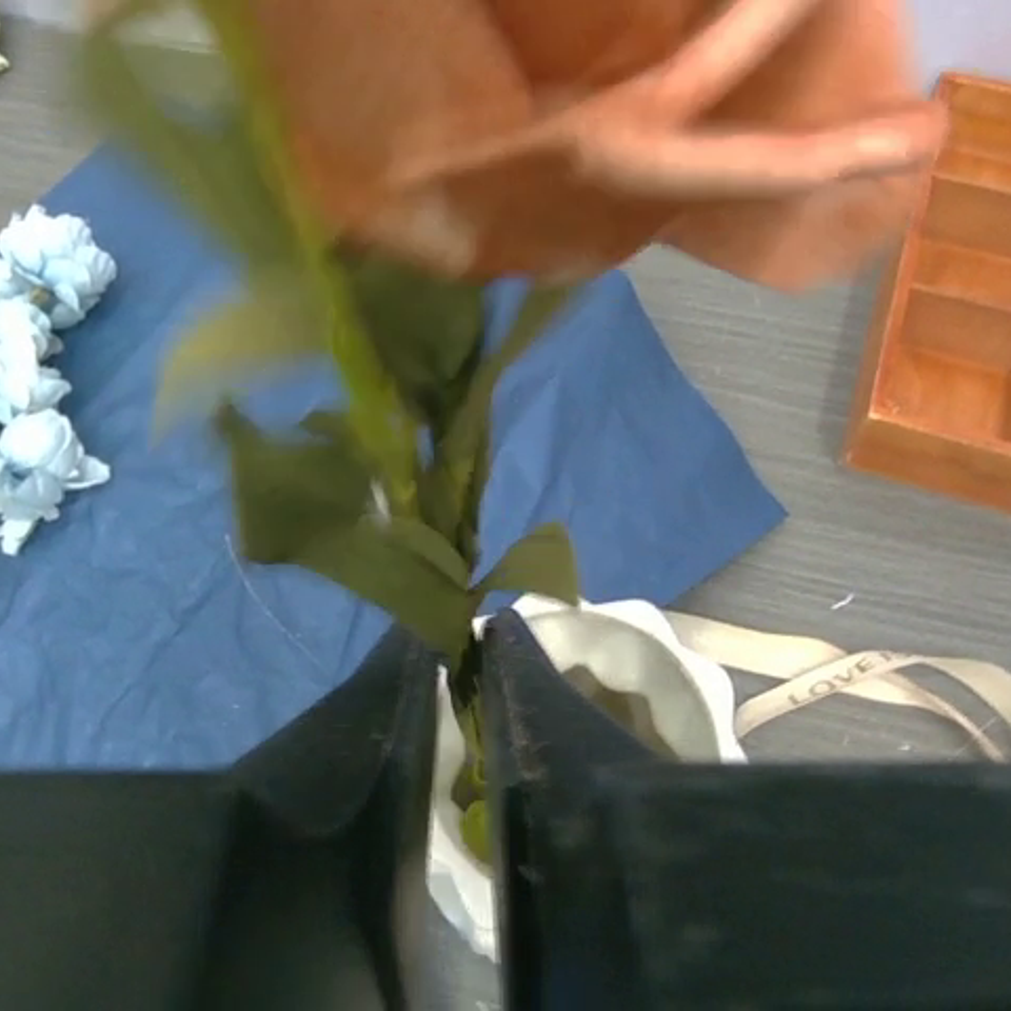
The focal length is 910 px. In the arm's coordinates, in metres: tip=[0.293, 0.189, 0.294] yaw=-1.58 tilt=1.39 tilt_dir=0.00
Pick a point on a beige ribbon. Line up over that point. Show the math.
Beige ribbon: pixel (875, 685)
Going straight down, the gripper lands at: (455, 627)
Error right in the image ≈ 0.173 m
Error up in the image ≈ 0.080 m (measured parallel to the ground, though from here the point appears below the landing spot)
Image right, in the arm's axes = (cos(yaw), sin(yaw)) = (cos(-1.58), sin(-1.58)) = (-0.009, -1.000)
Image up, in the arm's axes = (-sin(yaw), cos(yaw)) = (1.000, -0.009)
Move = error right * image right + error up * image up = 0.173 * (-0.009, -1.000) + 0.080 * (1.000, -0.009) = (0.078, -0.174) m
New position = tip + move = (0.293, 0.189) + (0.078, -0.174) = (0.371, 0.015) m
Distance to move = sqrt(0.078^2 + (-0.174)^2) = 0.191 m
Lined up before the move (within 0.02 m)? 0.191 >= 0.02, so no
